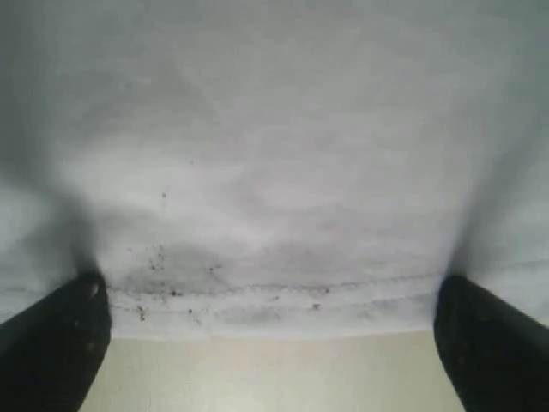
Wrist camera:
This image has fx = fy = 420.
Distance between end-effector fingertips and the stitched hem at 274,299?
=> Approximately 4 millimeters.
